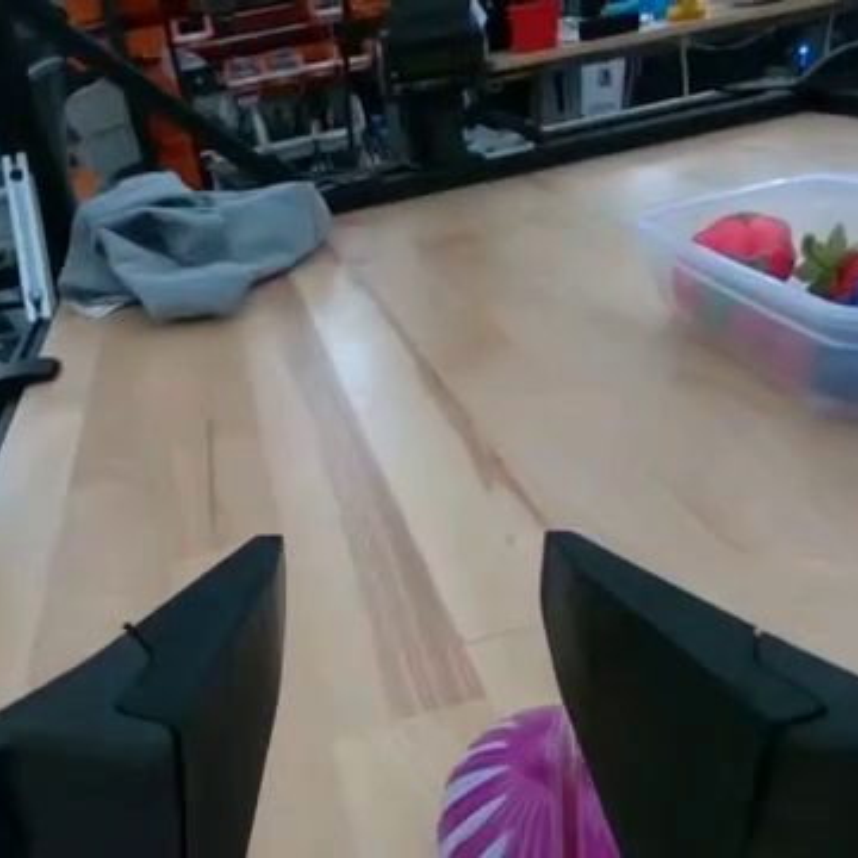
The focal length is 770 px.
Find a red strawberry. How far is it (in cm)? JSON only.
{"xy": [749, 237], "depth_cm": 36.5}
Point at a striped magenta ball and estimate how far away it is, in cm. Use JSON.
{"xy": [520, 811], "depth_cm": 14.4}
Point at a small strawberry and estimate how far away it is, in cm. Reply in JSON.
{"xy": [840, 263], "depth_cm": 35.4}
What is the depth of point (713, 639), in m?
0.072
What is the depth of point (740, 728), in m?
0.061
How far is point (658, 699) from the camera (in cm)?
7.3
